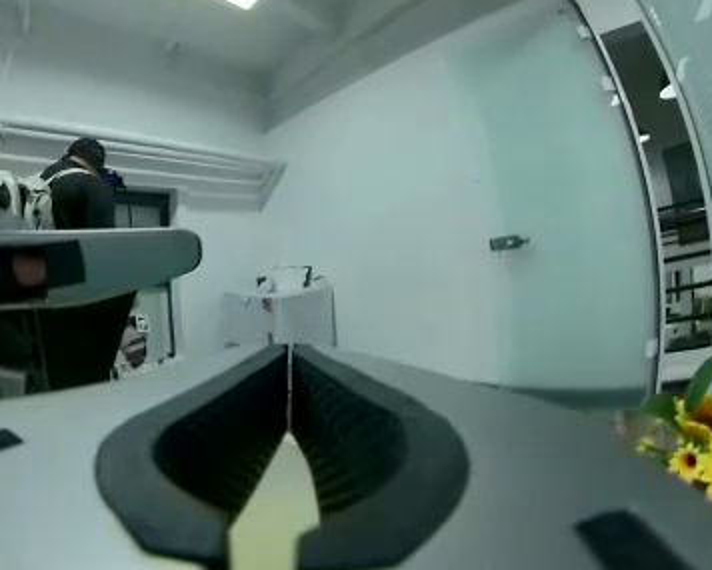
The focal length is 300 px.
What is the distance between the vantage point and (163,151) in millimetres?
1696

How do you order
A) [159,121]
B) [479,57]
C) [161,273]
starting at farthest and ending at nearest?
[159,121] > [479,57] > [161,273]

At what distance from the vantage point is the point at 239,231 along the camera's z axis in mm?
2613

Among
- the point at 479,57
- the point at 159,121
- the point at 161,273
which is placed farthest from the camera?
the point at 159,121

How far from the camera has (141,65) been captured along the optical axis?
5.222ft

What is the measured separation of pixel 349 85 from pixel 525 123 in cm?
132.4

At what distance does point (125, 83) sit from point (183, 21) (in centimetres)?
69.9

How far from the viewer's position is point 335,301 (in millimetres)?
2438

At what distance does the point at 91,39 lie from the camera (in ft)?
4.004

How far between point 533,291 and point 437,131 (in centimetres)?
106.8

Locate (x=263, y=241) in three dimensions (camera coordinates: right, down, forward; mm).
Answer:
(-896, -407, 2822)

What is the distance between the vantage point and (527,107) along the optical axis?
1.370 metres

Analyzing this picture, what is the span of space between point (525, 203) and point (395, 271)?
0.908 metres

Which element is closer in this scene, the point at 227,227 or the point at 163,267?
the point at 163,267

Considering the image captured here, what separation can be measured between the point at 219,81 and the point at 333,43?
1.147m

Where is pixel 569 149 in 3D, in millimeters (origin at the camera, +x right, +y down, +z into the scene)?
(1108, -606, 1315)

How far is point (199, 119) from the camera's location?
6.835ft

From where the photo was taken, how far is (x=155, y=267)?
4.62 inches

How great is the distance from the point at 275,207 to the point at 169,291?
4.026 feet

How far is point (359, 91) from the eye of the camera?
6.396ft

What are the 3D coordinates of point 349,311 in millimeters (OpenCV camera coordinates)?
(-51, 199, 2366)

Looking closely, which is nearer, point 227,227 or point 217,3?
point 217,3

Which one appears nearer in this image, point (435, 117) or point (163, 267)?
point (163, 267)
